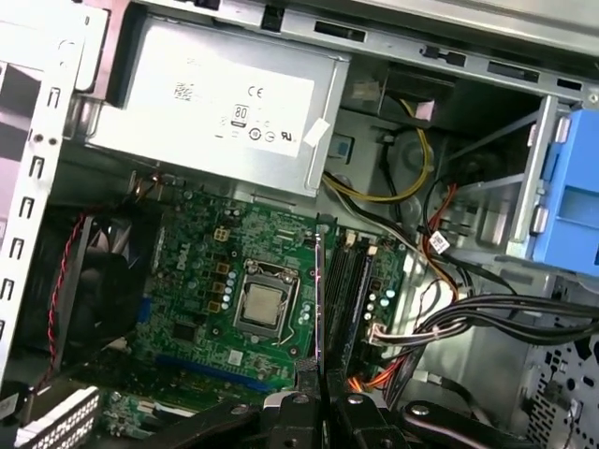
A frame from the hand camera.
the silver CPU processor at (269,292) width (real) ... 0.050 metres
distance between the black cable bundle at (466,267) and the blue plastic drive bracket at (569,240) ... 0.085 metres
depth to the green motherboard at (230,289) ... 0.339 metres
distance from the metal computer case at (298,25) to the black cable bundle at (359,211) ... 0.179 metres
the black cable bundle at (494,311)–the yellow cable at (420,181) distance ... 0.113 metres
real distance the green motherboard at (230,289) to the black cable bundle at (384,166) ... 0.182 metres
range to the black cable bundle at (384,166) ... 0.348 metres
